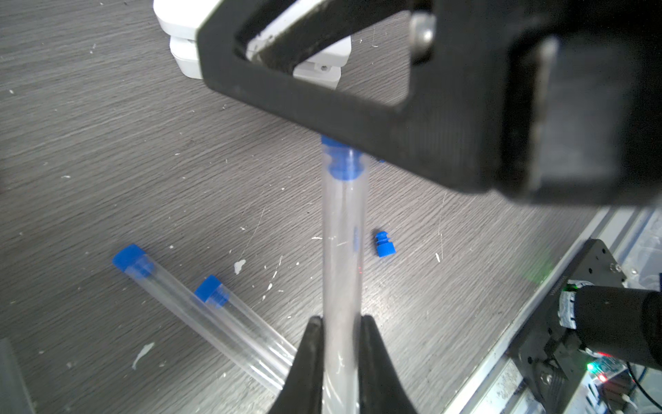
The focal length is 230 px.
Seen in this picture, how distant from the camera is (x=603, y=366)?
0.829 ft

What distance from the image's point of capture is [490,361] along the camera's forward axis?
22.8 centimetres

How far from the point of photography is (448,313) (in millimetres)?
227

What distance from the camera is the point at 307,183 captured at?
21.5cm

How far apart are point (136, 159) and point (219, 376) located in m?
0.164

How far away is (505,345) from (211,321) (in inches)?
11.00

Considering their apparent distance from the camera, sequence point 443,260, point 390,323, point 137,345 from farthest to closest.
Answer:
point 443,260
point 390,323
point 137,345

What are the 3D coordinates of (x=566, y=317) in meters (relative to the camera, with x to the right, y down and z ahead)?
(0.246, 0.115, 0.244)

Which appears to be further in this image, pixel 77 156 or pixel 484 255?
pixel 484 255

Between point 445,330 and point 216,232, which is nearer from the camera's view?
point 216,232

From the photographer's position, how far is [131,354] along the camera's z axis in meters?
0.152

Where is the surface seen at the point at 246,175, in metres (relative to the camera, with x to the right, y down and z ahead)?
(-0.075, -0.021, 0.200)

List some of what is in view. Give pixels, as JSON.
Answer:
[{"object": "clear test tube", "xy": [342, 251]}, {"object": "blue stopper", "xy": [340, 166]}]

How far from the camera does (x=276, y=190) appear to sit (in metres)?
0.205

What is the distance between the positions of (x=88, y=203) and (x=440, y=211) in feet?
0.996

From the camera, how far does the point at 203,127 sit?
19.9cm

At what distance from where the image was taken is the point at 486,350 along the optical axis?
0.231m

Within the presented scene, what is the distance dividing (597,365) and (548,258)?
10.8cm
